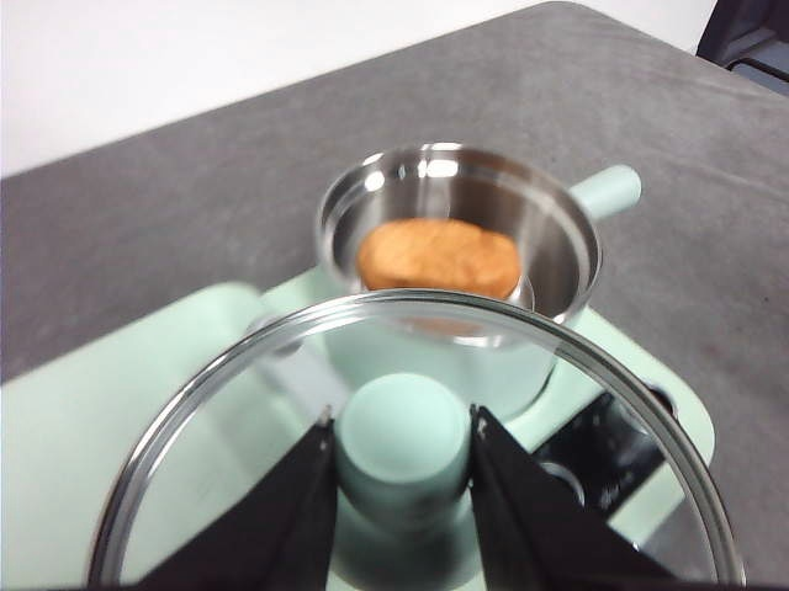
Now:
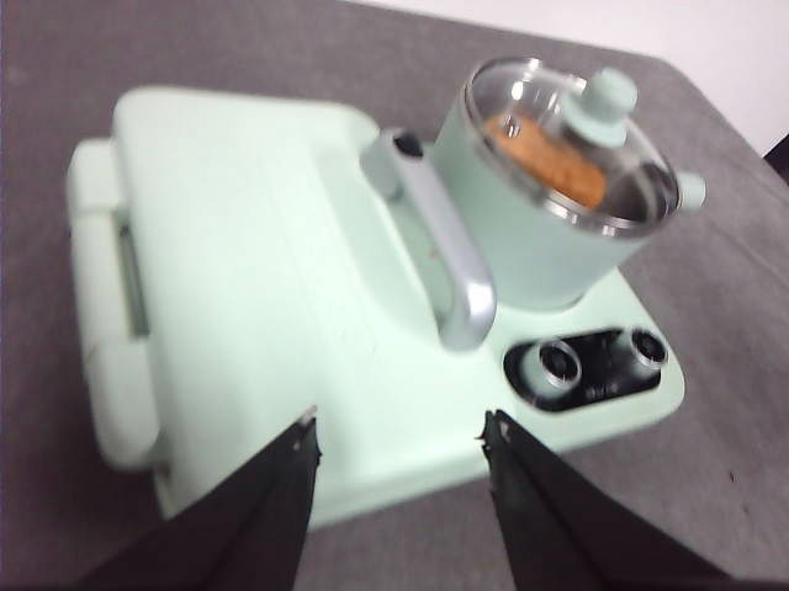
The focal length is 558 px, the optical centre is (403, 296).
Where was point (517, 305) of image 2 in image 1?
hidden
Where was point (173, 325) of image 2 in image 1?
out of view
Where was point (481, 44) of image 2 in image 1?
[363, 87]
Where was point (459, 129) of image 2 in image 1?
[333, 283]
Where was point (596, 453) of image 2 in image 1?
hidden
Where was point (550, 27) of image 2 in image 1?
[426, 29]
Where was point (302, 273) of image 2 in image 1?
hidden
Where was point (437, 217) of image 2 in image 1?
hidden
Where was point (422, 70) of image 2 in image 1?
[309, 152]
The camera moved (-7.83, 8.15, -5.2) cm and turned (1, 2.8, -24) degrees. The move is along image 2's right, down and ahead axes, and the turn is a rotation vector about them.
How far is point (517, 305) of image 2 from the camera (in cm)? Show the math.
In image 1: hidden, so can't triangulate
Depth ~ 37.5 cm
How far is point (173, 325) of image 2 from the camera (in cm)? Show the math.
In image 1: out of view, so can't triangulate
Depth ~ 24.2 cm
